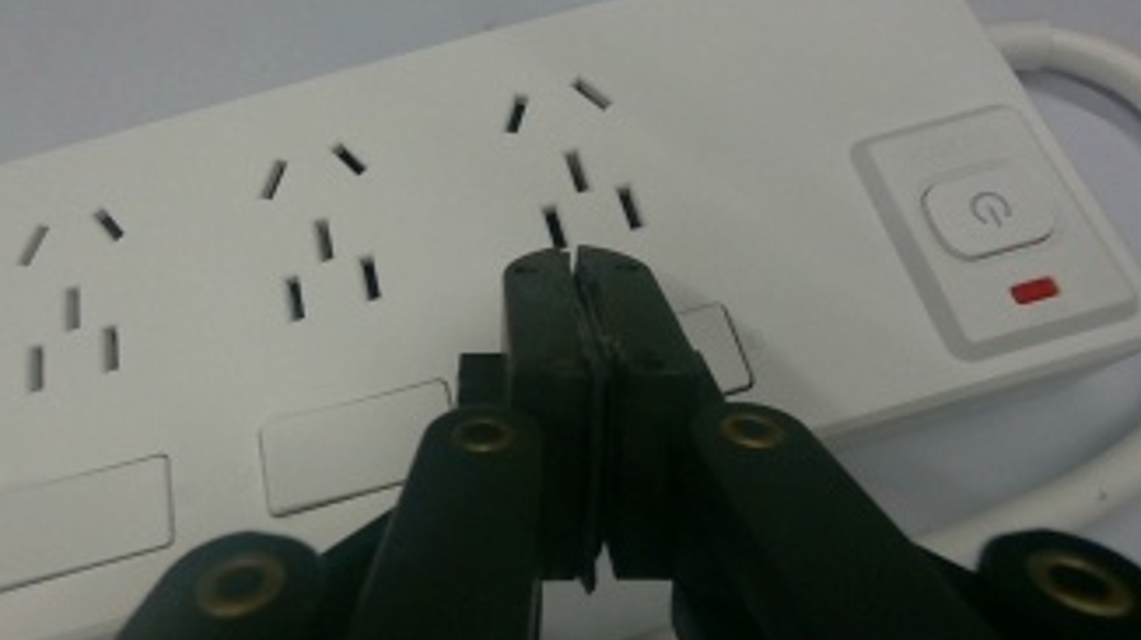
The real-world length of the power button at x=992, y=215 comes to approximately 2 cm.
